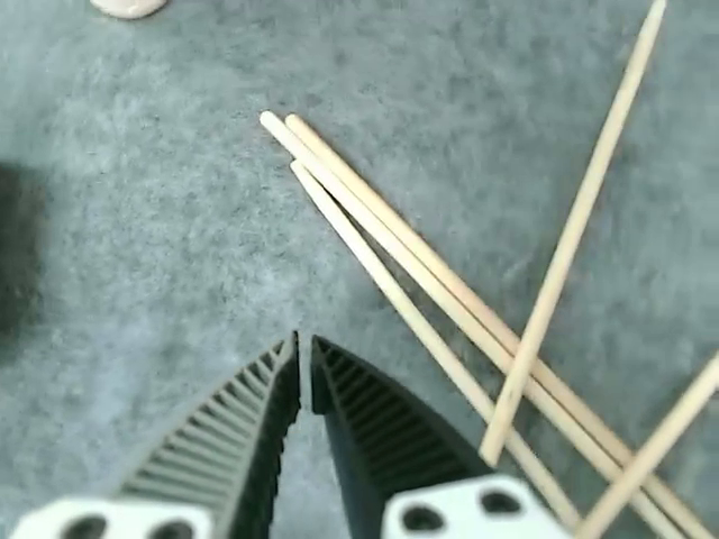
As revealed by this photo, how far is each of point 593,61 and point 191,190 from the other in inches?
5.52

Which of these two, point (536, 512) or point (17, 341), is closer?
point (536, 512)

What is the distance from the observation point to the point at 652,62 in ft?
0.526

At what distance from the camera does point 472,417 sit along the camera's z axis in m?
0.159

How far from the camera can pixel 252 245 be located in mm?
173

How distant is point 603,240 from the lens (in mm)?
157

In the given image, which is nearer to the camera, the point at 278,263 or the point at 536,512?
the point at 536,512

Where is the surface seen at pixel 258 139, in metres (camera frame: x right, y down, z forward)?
(-0.035, -0.047, 0.178)

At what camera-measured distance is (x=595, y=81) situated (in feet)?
0.532

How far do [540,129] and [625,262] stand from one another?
0.049m

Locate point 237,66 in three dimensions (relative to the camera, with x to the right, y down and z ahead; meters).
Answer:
(-0.044, -0.074, 0.182)

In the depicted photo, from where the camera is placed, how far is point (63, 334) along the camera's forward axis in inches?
6.91

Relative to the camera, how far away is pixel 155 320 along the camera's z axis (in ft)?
0.567

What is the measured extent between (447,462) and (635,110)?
133 mm

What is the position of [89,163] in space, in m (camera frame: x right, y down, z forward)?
(-0.097, -0.040, 0.183)

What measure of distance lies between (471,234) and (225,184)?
86mm

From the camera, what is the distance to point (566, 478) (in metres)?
0.150

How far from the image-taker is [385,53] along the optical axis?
0.176 metres

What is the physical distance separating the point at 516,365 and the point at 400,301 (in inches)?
1.59

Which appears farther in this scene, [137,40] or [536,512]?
[137,40]
